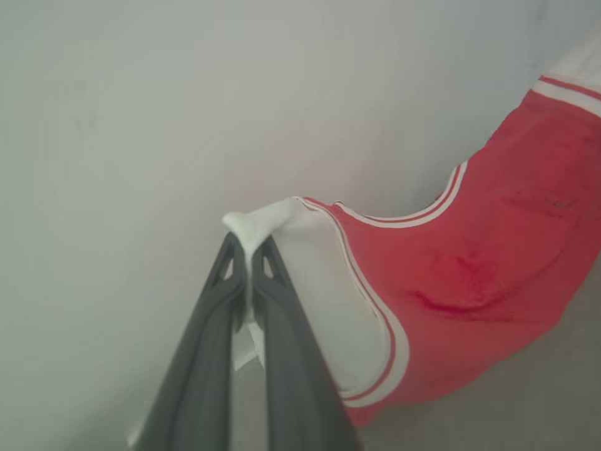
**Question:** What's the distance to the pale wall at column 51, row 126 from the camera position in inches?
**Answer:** 9.7

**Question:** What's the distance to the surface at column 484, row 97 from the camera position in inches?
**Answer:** 19.4

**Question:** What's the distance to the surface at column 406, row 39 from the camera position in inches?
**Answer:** 14.9

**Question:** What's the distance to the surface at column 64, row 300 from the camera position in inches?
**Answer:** 13.1

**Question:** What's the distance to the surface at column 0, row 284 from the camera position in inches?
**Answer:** 11.3

